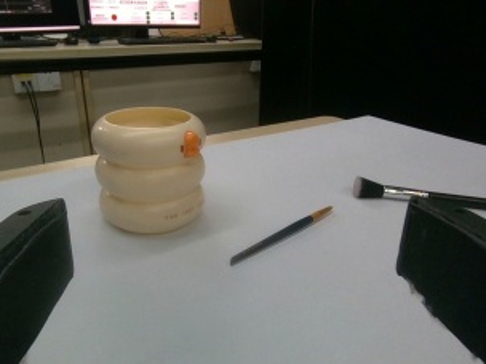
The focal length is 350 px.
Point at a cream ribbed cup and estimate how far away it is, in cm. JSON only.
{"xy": [149, 170], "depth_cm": 29.2}
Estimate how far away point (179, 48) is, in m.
1.551
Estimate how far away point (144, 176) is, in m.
0.292
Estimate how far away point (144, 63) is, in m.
1.179
